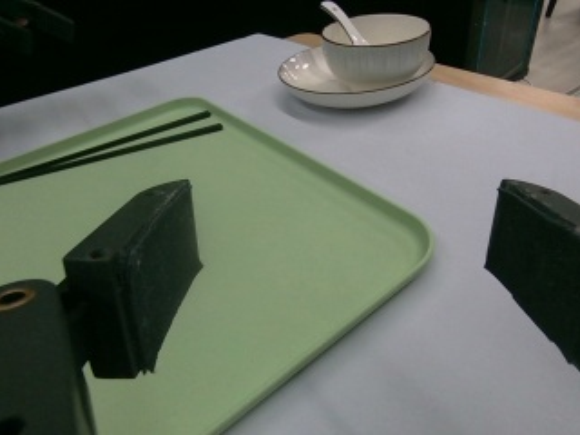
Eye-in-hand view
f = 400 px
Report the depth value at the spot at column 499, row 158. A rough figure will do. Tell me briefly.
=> The camera sees the spot at column 499, row 158 at a depth of 32 centimetres.
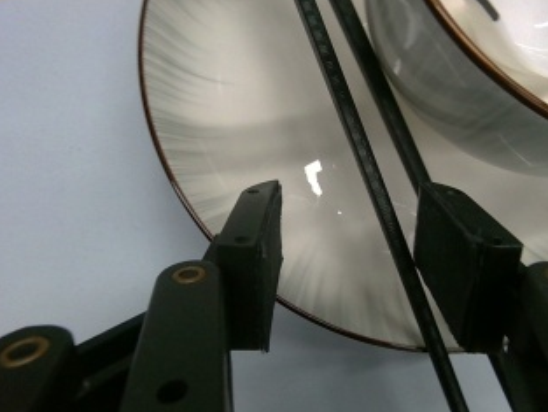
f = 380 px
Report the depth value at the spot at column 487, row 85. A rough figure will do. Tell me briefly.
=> The camera sees the spot at column 487, row 85 at a depth of 7 centimetres.
